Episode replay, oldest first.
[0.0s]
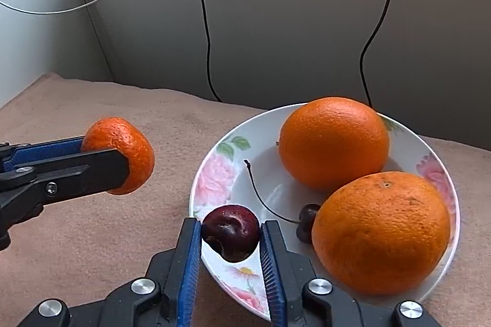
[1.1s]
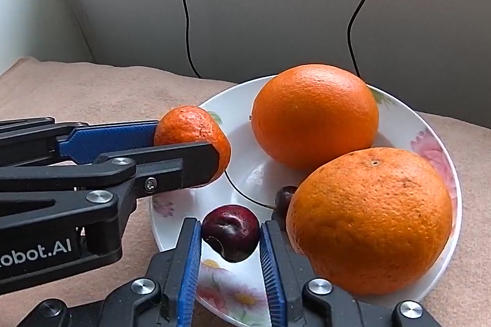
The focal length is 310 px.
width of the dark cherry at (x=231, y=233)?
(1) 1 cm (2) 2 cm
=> (2)
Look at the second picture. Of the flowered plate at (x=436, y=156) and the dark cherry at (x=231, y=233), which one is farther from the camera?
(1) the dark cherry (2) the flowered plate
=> (2)
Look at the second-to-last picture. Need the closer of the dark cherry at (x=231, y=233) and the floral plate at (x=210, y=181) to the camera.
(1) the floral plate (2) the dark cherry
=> (2)
